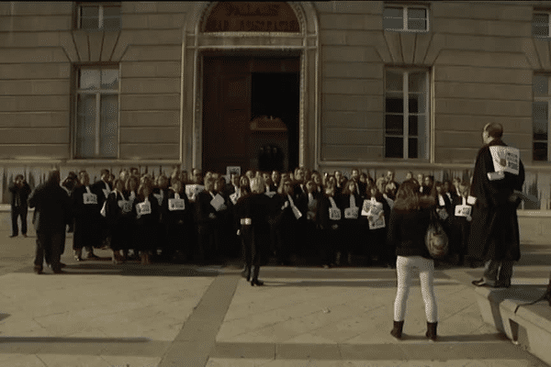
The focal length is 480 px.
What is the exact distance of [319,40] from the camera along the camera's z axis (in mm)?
13922

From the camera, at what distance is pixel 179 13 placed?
1405 centimetres

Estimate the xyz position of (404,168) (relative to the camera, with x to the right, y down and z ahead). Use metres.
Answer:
(3.78, -0.44, 14.12)

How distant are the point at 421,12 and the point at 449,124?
3502mm

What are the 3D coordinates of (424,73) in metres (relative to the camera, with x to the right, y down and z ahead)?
(4.52, -3.32, 14.60)

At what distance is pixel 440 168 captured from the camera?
14.1 m

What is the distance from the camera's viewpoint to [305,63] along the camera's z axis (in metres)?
14.0

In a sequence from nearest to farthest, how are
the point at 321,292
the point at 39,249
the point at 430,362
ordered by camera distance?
the point at 430,362, the point at 321,292, the point at 39,249

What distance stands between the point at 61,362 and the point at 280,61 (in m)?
11.9

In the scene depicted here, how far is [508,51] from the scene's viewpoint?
46.9 ft

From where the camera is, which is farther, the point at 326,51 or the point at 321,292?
the point at 326,51

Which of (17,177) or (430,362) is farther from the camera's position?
(17,177)

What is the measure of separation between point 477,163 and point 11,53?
13.8 m

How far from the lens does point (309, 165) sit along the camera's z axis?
13984 millimetres

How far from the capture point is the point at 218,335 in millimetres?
5070

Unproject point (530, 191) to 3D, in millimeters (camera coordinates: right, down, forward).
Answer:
(7522, 230, 14227)

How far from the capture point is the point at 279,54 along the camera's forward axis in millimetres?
14422

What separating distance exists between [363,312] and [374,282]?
2.09m

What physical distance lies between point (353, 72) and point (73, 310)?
1052 centimetres

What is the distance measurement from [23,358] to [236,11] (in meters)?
11.9

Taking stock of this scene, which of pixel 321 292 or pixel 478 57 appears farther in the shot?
pixel 478 57

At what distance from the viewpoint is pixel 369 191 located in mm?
9844

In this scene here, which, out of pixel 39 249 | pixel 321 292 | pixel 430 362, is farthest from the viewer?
pixel 39 249
